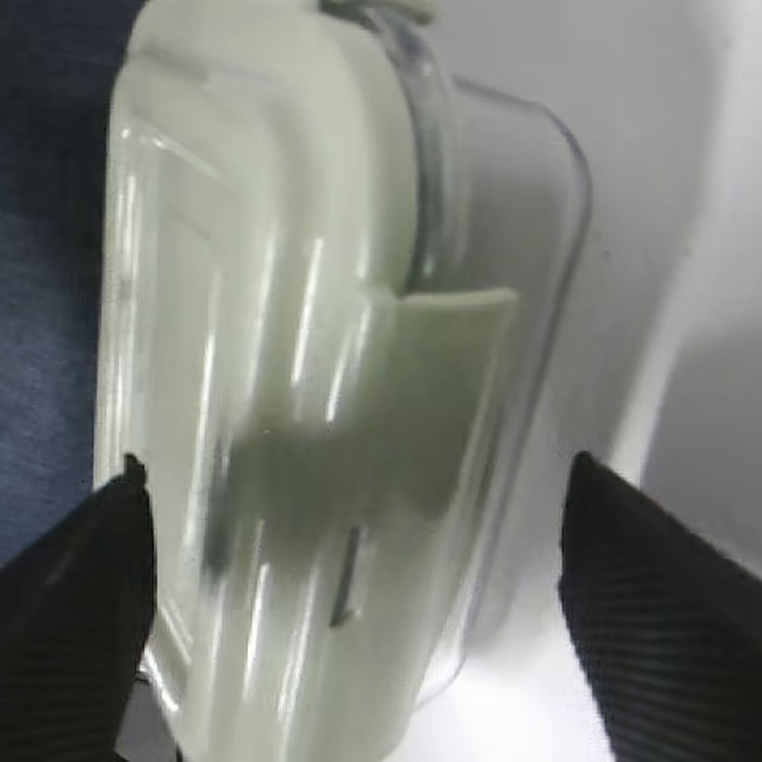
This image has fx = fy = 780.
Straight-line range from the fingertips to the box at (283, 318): 36mm.
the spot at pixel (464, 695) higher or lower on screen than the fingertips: Lower.
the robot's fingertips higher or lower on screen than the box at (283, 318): Lower.
